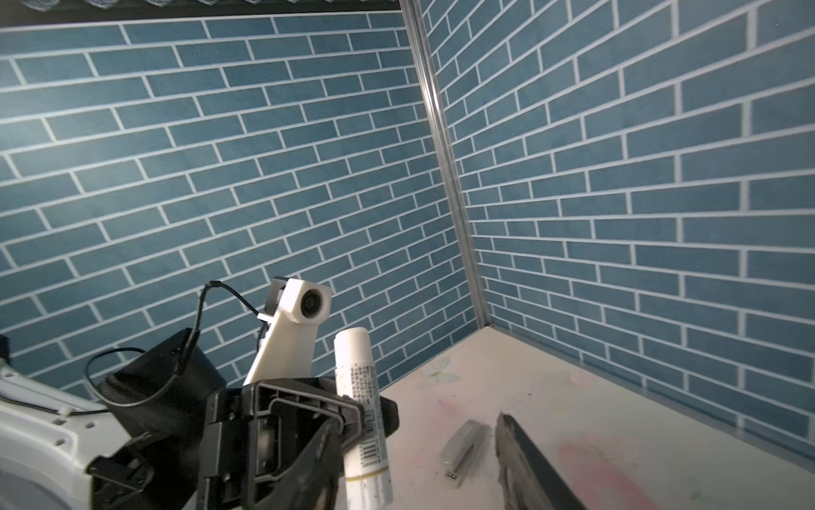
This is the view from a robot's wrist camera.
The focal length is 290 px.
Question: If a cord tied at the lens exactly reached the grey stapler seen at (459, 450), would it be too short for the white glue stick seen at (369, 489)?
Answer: no

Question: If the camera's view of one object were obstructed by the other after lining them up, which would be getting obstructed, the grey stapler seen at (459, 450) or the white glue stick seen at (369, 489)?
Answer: the grey stapler

